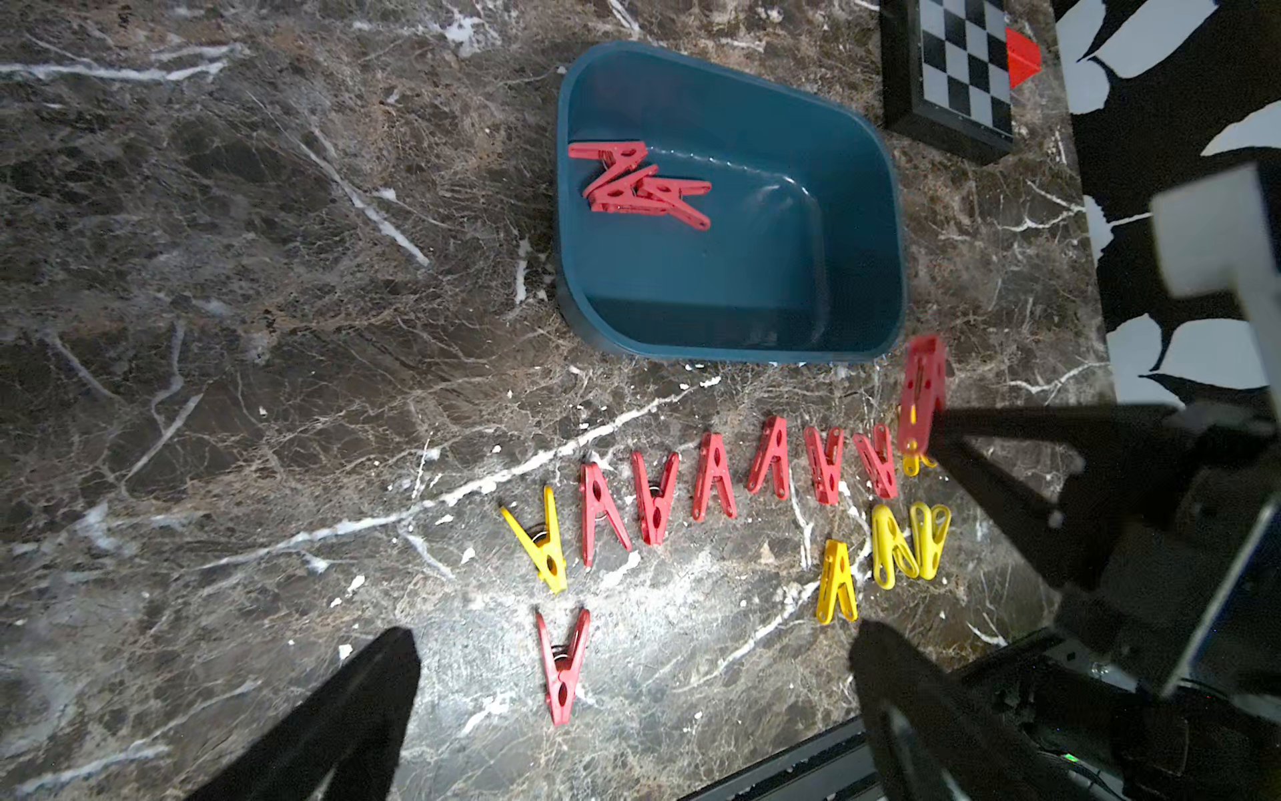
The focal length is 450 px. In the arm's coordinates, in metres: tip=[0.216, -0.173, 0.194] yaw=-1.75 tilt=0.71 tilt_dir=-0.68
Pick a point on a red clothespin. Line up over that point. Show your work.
Red clothespin: pixel (562, 660)
Spot straight below the gripper: (512, 529)
Offset right in the picture ≈ 0.033 m
Offset up in the picture ≈ -0.073 m
Picture right, in the arm's axes = (cos(yaw), sin(yaw)) = (cos(-1.75), sin(-1.75)) = (-0.178, -0.984)
Picture up, in the arm's axes = (-sin(yaw), cos(yaw)) = (0.984, -0.178)
Move = offset right × picture right + offset up × picture up = 0.033 × (-0.178, -0.984) + (-0.073) × (0.984, -0.178) = (-0.078, -0.019) m
New position = tip + move = (0.216, -0.173) + (-0.078, -0.019) = (0.138, -0.192) m
Length of the move = √((-0.078)² + (-0.019)²) = 0.080 m
Lined up to begin with (within 0.02 m)? 0.080 ≥ 0.02, so no
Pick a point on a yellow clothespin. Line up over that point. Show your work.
Yellow clothespin: pixel (544, 552)
Spot straight below the gripper: (512, 529)
Offset right in the picture ≈ 0.018 m
Offset up in the picture ≈ -0.013 m
Picture right, in the arm's axes = (cos(yaw), sin(yaw)) = (cos(-1.75), sin(-1.75)) = (-0.178, -0.984)
Picture up, in the arm's axes = (-sin(yaw), cos(yaw)) = (0.984, -0.178)
Move = offset right × picture right + offset up × picture up = 0.018 × (-0.178, -0.984) + (-0.013) × (0.984, -0.178) = (-0.016, -0.015) m
New position = tip + move = (0.216, -0.173) + (-0.016, -0.015) = (0.200, -0.188) m
Length of the move = √((-0.016)² + (-0.015)²) = 0.022 m
Lined up to begin with (within 0.02 m)? 0.022 ≥ 0.02, so no
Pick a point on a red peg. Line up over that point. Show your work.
Red peg: pixel (714, 471)
Spot straight below the gripper: (512, 529)
Offset right in the picture ≈ 0.131 m
Offset up in the picture ≈ 0.028 m
Picture right, in the arm's axes = (cos(yaw), sin(yaw)) = (cos(-1.75), sin(-1.75)) = (-0.178, -0.984)
Picture up, in the arm's axes = (-sin(yaw), cos(yaw)) = (0.984, -0.178)
Move = offset right × picture right + offset up × picture up = 0.131 × (-0.178, -0.984) + 0.028 × (0.984, -0.178) = (0.004, -0.134) m
New position = tip + move = (0.216, -0.173) + (0.004, -0.134) = (0.220, -0.307) m
Length of the move = √(0.004² + (-0.134)²) = 0.134 m
Lined up to begin with (within 0.02 m)? 0.134 ≥ 0.02, so no
